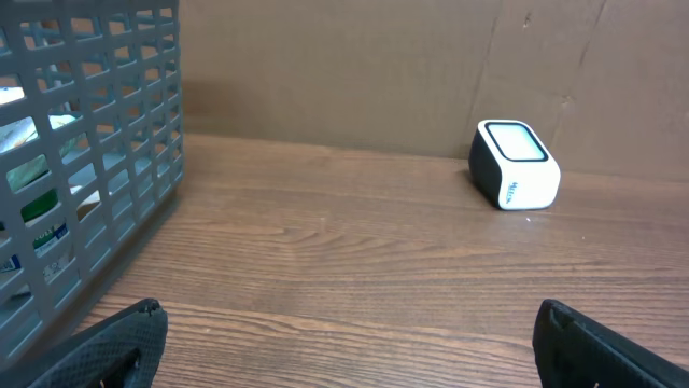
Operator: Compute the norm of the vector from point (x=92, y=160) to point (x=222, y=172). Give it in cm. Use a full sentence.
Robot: The Euclidean distance from point (x=92, y=160) to point (x=222, y=172) measures 27.1 cm.
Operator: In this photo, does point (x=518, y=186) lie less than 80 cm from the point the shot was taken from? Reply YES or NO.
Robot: YES
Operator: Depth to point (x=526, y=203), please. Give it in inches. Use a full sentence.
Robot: Measured from the camera, point (x=526, y=203) is 18.7 in away.
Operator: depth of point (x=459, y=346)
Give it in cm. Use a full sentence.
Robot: The camera sees point (x=459, y=346) at a depth of 28.6 cm.
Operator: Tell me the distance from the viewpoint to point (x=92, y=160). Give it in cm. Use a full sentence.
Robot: The depth of point (x=92, y=160) is 24.2 cm.
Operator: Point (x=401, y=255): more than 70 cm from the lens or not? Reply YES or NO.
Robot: NO
